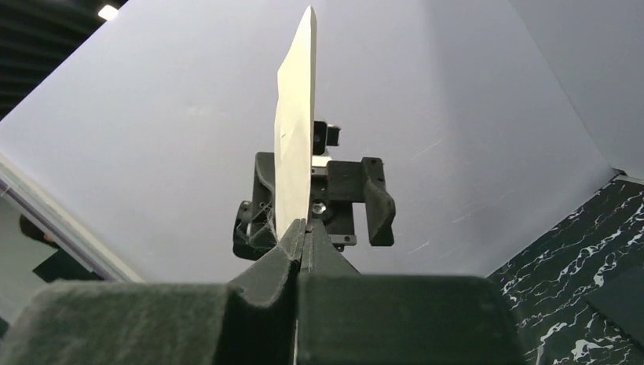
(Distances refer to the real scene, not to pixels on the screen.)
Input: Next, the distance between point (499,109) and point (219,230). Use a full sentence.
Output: The segment joining point (499,109) and point (219,230) has a length of 688 mm.
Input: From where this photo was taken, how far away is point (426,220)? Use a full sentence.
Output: Point (426,220) appears at a camera distance of 800 mm.
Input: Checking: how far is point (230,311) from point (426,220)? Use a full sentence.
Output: The distance from point (230,311) to point (426,220) is 805 mm.
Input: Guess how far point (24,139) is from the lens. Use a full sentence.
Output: In camera coordinates, point (24,139) has a depth of 712 mm.
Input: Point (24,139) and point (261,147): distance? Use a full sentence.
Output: The straight-line distance between point (24,139) and point (261,147) is 493 mm.
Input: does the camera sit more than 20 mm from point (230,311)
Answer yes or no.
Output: Yes
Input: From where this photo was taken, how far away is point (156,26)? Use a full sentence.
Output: The estimated depth of point (156,26) from the camera is 683 mm.
